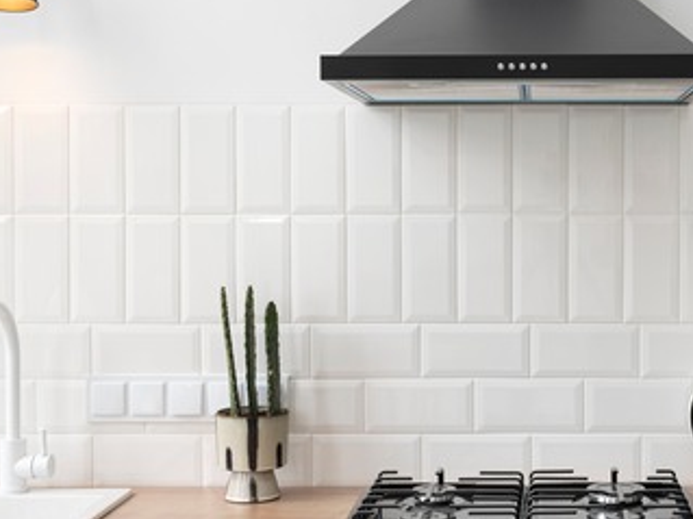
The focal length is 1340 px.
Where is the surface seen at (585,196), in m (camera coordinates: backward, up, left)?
(-2.65, 0.13, -0.48)

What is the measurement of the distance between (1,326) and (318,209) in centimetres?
67

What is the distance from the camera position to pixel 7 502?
2.65 metres

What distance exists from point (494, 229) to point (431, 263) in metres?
0.14

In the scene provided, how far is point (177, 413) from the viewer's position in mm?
2728

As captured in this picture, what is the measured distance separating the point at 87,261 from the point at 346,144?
1.87 feet

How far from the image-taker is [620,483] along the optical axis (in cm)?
258

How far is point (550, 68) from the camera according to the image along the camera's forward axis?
6.96 ft

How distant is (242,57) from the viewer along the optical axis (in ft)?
9.01

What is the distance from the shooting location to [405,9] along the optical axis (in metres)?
2.39

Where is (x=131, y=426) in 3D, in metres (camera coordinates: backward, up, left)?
(-2.76, -0.34, 0.43)

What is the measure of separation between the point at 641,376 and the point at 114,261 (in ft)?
3.56

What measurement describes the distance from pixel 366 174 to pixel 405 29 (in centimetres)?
48

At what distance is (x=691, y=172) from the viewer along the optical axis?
2.61 meters

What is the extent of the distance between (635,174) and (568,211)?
0.15 meters

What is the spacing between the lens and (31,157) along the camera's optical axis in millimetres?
2803

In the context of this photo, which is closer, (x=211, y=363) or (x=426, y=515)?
(x=426, y=515)

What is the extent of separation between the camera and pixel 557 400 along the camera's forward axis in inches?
104

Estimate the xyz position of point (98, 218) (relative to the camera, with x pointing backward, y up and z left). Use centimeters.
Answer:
(-278, 8, 49)

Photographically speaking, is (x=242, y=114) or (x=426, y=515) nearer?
(x=426, y=515)
